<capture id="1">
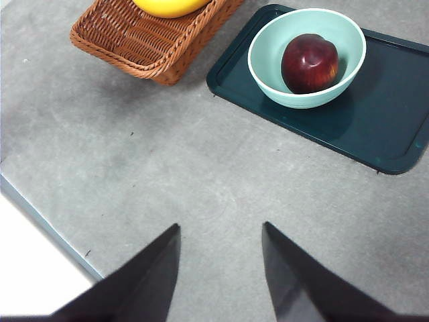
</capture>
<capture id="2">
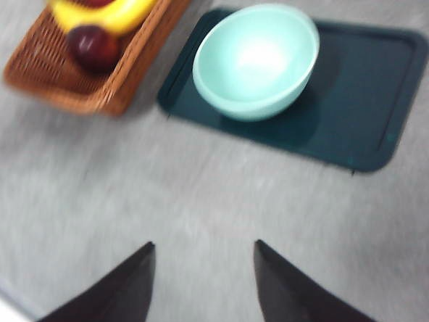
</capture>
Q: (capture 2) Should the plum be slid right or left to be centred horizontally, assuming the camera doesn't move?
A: Right.
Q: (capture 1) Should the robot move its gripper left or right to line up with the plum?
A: Right.
